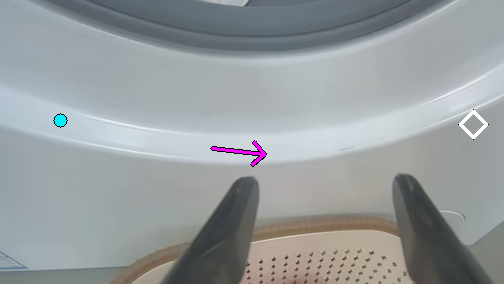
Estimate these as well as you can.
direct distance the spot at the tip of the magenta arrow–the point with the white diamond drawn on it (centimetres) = 14.5
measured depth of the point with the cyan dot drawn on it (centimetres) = 23.2
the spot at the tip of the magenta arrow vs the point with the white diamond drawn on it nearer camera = point with the white diamond drawn on it
